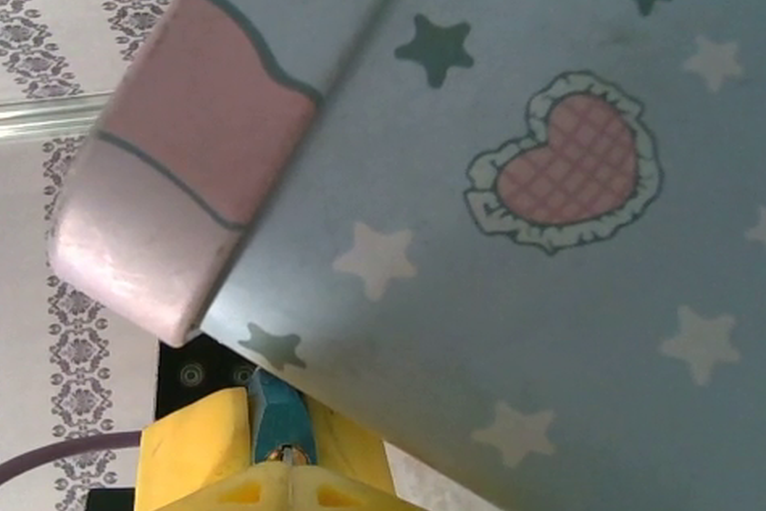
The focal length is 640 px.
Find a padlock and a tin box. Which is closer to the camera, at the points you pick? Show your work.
Padlock: pixel (283, 419), depth ≈ 11.5 cm
Tin box: pixel (549, 186), depth ≈ 6.6 cm
Comparison: 6.6 < 11.5
Closer: tin box
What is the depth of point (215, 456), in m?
0.118
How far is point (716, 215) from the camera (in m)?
0.066
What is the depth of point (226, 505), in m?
0.077
